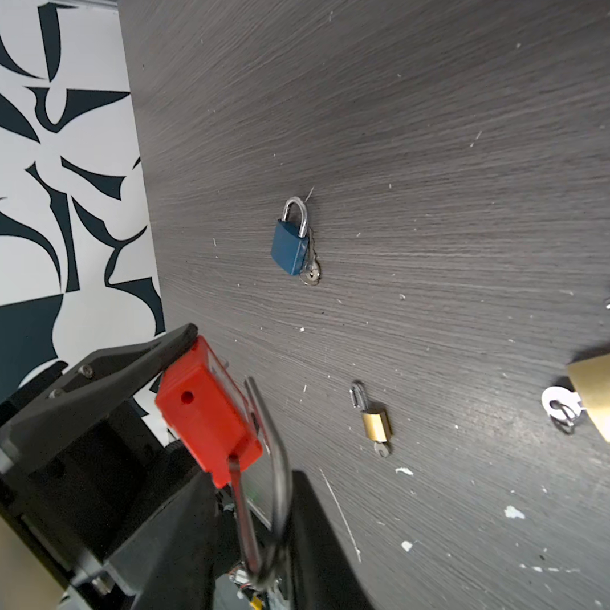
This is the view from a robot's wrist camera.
Q: To slide the boxy red plastic padlock located at (198, 399) to the horizontal centre of the photo, which way should it move, left or right?
[A] right
[B] left
A: A
Q: Moving straight from the camera at a steady speed, which of the blue padlock located at (289, 240) or the boxy red plastic padlock located at (198, 399) would be reached sooner?
[A] the boxy red plastic padlock
[B] the blue padlock
A: A
Q: Compared with the boxy red plastic padlock located at (198, 399), does the blue padlock located at (289, 240) need the focus ring turned more toward infinity?
[A] yes
[B] no
A: A
Q: Is it false that the boxy red plastic padlock located at (198, 399) sits left of the photo's centre?
[A] yes
[B] no
A: B
